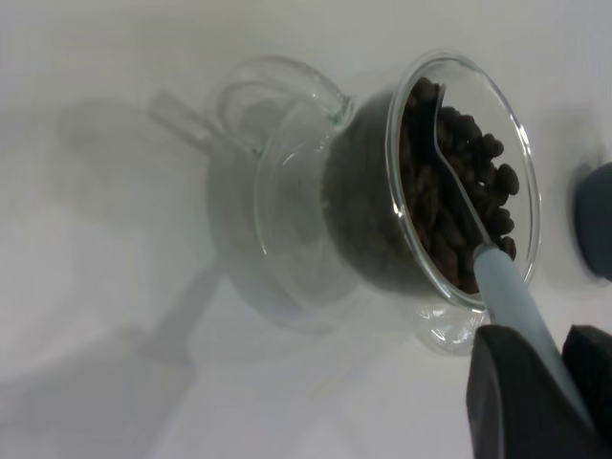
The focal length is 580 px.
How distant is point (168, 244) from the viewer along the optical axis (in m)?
0.215

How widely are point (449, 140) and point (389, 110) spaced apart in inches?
1.56

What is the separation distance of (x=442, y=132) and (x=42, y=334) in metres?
0.148

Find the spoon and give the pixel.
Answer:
[497,288]

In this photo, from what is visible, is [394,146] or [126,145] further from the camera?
[126,145]

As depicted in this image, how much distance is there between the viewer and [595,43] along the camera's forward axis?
1.765 ft

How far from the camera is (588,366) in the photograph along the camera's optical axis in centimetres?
10.5

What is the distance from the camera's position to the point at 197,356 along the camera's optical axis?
216 mm

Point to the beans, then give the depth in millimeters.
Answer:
[445, 222], 198 millimeters

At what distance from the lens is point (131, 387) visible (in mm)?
199

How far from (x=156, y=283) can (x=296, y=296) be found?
65 millimetres

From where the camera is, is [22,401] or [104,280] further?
[104,280]

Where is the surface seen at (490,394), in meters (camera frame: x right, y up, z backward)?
(0.033, -0.030, -0.110)

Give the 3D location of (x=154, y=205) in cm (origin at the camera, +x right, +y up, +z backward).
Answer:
(-5.7, 1.1, -21.3)

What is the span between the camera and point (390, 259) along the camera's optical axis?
18.8cm

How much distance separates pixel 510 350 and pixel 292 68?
0.630 feet

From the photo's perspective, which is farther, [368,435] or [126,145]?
[368,435]

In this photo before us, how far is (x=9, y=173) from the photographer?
182mm

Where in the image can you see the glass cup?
(382,201)

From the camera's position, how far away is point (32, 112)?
0.622 feet
